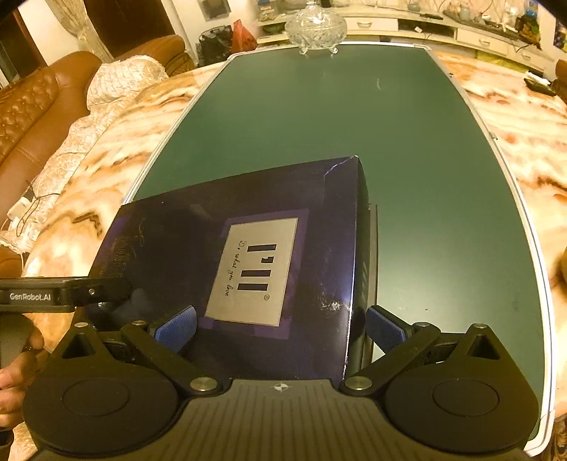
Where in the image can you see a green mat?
[354, 117]

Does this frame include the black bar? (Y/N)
Y

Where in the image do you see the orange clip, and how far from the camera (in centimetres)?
There isn't an orange clip in this view.

